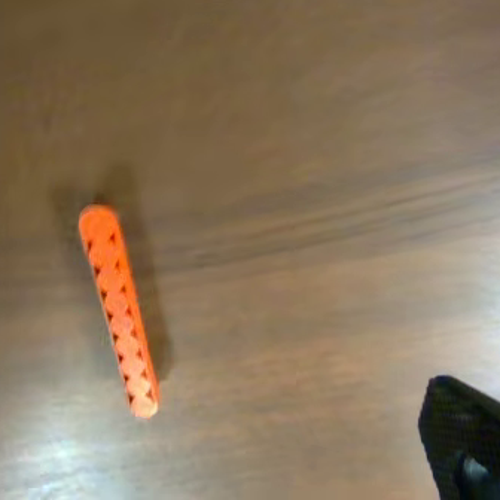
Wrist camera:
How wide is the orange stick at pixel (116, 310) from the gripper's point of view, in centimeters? Measured across, the orange stick at pixel (116, 310) comes to 1.8 cm.
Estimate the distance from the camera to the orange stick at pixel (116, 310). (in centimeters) The estimated depth of the orange stick at pixel (116, 310) from the camera is 24.5 cm.
